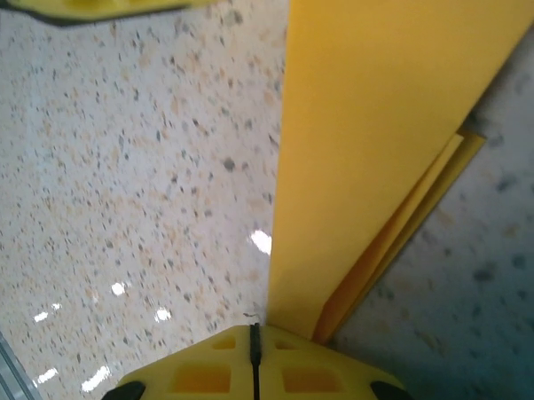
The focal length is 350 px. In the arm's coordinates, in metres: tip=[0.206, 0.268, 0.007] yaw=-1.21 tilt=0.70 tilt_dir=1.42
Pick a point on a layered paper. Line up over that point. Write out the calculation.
Layered paper: at (365, 133)
Spot straight below the gripper: (263, 340)
Gap right in the picture ≈ 0.029 m
Gap up in the picture ≈ 0.053 m
Picture right, in the arm's axes = (cos(yaw), sin(yaw)) = (cos(-1.21), sin(-1.21)) = (0.353, -0.936)
Picture up, in the arm's axes = (-sin(yaw), cos(yaw)) = (0.936, 0.353)
Move = gap right × picture right + gap up × picture up = 0.029 × (0.353, -0.936) + 0.053 × (0.936, 0.353) = (0.060, -0.008) m
New position = tip + move = (0.206, 0.268) + (0.060, -0.008) = (0.266, 0.260) m
Length of the move = √(0.060² + (-0.008)²) = 0.061 m
Lined up already (within 0.02 m)? 0.061 ≥ 0.02, so no
